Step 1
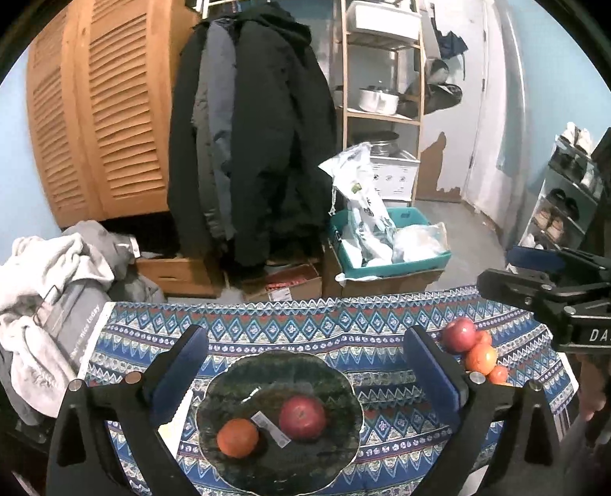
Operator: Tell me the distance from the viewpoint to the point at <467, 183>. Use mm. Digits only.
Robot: 1652
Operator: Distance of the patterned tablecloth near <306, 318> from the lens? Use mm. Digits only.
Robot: 458
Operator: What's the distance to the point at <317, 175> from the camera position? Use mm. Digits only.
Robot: 619
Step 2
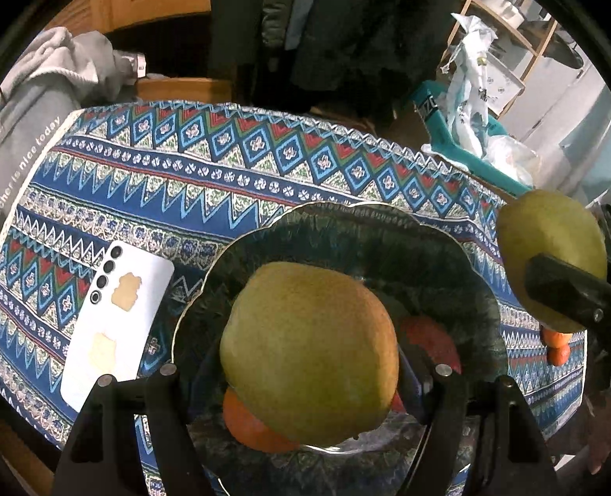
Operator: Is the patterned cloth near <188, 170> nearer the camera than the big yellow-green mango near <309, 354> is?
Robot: No
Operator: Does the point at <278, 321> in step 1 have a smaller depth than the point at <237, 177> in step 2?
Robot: No
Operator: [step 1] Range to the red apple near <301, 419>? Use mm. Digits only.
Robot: 262
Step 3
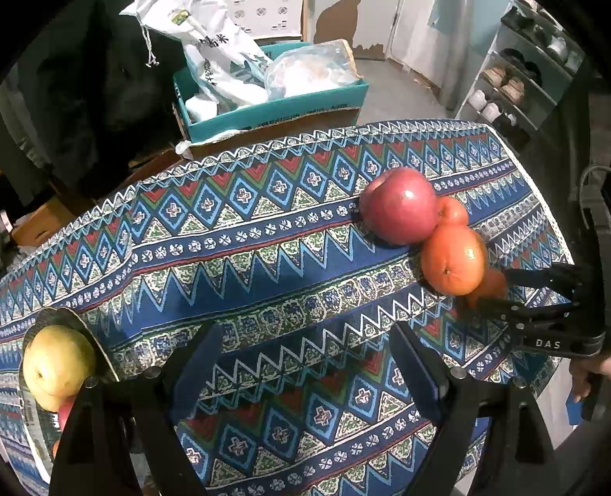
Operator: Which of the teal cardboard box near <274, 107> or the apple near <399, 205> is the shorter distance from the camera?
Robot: apple
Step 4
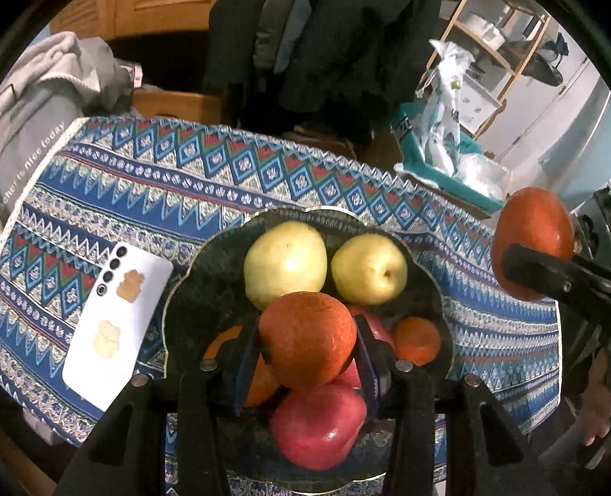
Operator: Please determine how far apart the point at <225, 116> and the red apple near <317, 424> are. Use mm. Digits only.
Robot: 751
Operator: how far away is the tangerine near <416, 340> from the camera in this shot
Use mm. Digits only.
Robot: 173
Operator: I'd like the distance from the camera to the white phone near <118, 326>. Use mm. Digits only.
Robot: 155
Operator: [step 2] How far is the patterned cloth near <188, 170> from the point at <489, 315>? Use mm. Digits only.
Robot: 299
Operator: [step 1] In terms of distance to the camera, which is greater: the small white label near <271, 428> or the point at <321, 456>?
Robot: small white label near <271, 428>
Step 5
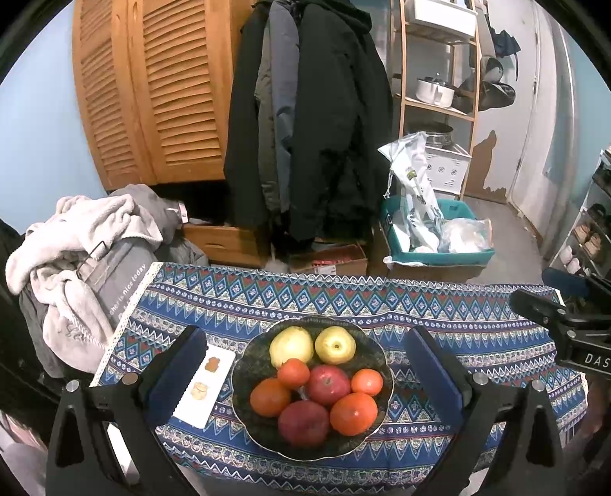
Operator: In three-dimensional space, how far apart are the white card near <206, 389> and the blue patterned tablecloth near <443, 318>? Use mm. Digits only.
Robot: 468
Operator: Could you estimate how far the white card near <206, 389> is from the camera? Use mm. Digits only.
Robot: 328
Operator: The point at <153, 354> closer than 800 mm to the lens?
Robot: Yes
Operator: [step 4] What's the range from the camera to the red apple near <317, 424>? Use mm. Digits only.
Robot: 118
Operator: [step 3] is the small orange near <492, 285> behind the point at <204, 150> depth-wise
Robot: No
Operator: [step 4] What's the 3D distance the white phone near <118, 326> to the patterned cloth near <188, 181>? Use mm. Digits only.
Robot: 171
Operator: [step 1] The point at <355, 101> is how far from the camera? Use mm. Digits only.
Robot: 862
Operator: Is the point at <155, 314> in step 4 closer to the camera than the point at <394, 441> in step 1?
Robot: Yes
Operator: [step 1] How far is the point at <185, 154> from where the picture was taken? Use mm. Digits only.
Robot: 526
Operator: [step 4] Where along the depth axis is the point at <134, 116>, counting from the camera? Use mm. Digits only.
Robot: 522
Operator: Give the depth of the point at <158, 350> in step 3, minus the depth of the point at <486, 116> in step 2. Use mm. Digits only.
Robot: -206
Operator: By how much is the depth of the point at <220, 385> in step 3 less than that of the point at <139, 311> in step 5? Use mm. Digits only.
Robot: 272
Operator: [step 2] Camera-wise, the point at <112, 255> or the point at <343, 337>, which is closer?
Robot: point at <343, 337>
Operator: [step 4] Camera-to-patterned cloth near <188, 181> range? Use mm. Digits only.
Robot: 243
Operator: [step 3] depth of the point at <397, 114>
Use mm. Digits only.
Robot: 955
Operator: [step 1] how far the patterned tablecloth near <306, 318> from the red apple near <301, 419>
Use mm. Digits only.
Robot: 216
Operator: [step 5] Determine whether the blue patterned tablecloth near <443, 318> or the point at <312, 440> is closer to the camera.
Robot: point at <312, 440>
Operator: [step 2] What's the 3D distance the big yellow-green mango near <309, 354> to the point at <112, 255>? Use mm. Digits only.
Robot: 194
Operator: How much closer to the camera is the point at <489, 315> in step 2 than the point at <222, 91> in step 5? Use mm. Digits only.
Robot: 398
